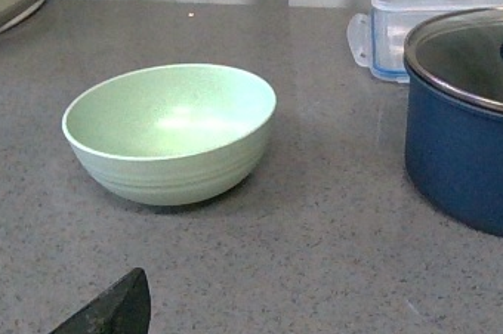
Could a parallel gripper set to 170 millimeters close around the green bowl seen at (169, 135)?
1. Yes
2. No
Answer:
1
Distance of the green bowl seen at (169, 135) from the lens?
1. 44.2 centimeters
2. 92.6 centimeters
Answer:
1
